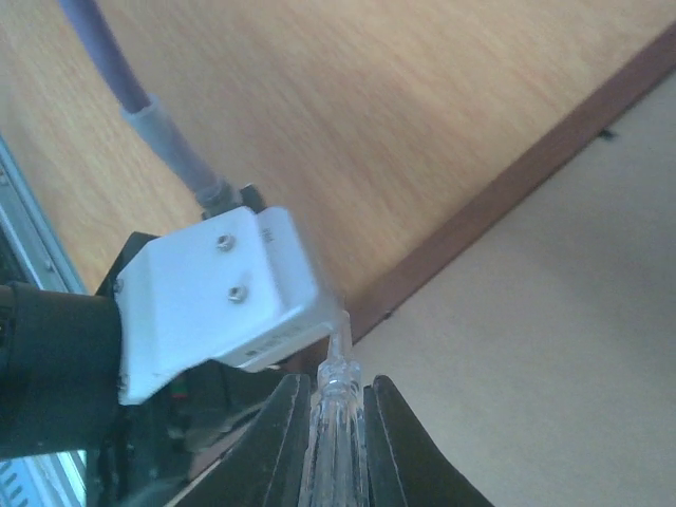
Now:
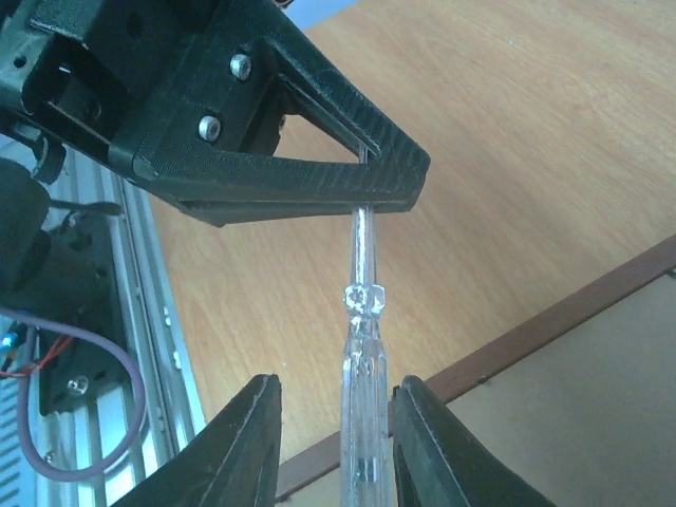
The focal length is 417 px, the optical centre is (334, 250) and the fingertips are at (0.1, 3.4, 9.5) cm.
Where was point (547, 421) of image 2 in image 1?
[458, 346]
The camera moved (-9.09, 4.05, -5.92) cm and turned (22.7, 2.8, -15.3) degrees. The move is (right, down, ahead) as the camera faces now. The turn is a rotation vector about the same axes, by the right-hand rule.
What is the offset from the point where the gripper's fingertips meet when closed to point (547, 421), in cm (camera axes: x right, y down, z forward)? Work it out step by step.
In image 1: (458, 346)
Lens distortion: small
Without the rotation = (458, 346) rotated by (-22.7, -2.8, 15.3) degrees = (400, 580)
Disparity in y = 580 − 421 = 159 px
Pixels from centre = 580 − 250 = 330 px
Depth = (focal length × move down − pixels from centre × move ahead) / disparity = (417 × 4.05 − 330 × (-5.92)) / 159 = (1688.85 − (-1953.6)) / 159 = 3642.45 / 159 = 22.9 cm
Right of the camera ≈ 11.8 cm
Down from the camera ≈ 9.5 cm
Offset = (right, down, depth) − fingertips = (11.8, 9.5, 22.9) − (0.1, 3.4, 9.5) = (11.7, 6.1, 13.4) cm
Would the fingertips close on that exact spot? no
